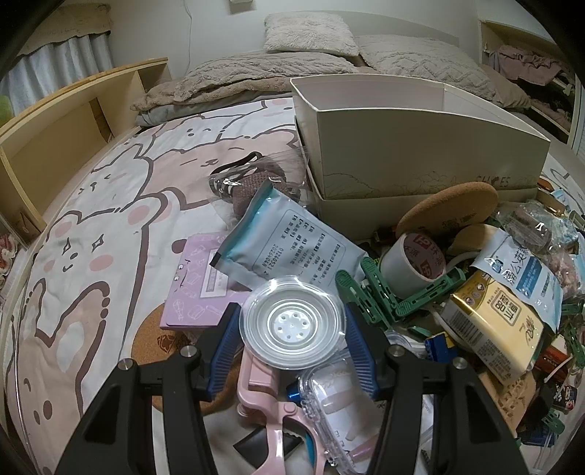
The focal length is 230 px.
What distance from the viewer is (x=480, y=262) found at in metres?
0.123

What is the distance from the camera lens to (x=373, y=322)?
0.418 ft

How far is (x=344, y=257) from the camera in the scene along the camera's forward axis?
153 mm

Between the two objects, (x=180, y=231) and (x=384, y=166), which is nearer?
(x=384, y=166)

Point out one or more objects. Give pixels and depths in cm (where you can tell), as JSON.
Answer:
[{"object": "cream box", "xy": [420, 160], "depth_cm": 13.9}, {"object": "clear round lid", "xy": [291, 326]}]

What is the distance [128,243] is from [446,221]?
1.102 ft

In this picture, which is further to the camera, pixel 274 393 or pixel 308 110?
pixel 308 110

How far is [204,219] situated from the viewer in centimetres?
24.6

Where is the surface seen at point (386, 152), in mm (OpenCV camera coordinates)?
(67, -69, 136)

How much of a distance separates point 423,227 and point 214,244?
0.164 meters

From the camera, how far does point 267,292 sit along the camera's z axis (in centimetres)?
11.9

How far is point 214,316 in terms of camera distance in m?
0.126

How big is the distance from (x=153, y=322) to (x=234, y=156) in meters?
0.302

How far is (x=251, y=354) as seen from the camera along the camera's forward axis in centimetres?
10.4

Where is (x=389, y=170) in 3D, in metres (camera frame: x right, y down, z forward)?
(0.074, -0.059, 0.147)

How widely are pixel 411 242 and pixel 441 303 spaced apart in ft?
0.168

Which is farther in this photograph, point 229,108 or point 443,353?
point 229,108

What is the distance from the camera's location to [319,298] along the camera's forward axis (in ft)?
0.389
